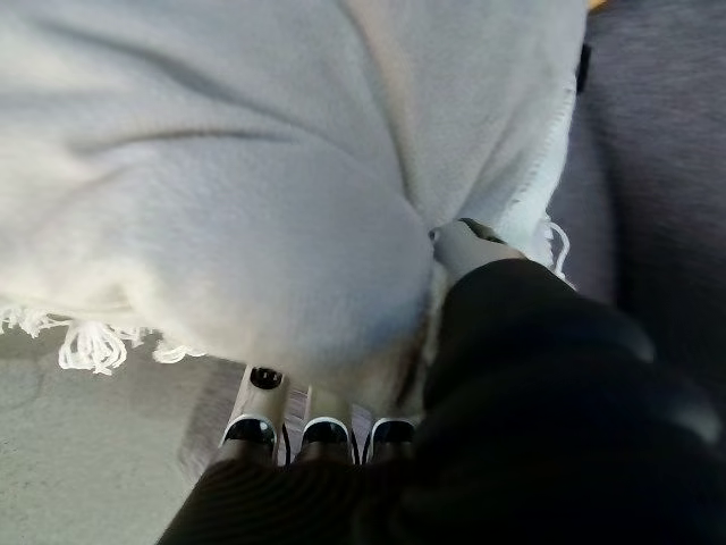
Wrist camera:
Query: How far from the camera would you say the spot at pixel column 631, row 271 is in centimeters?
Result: 61.1
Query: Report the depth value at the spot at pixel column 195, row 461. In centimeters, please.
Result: 49.1
